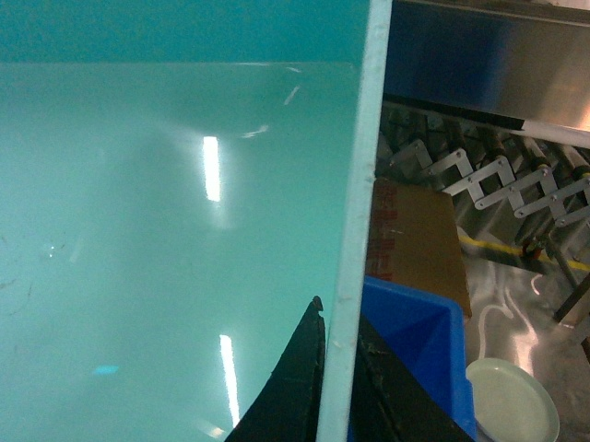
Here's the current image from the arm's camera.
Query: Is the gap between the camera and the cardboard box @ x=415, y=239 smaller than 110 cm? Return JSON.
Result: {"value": true}
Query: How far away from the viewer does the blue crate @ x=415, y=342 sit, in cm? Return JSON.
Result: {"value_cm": 52.4}
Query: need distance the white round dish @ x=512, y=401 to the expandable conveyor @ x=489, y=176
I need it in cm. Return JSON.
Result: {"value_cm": 63.1}
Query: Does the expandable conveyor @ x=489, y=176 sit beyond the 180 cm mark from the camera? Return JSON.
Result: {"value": false}
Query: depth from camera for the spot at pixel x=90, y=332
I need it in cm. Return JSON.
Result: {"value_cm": 16.3}
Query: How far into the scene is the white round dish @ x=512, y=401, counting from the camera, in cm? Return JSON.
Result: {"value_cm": 78.3}
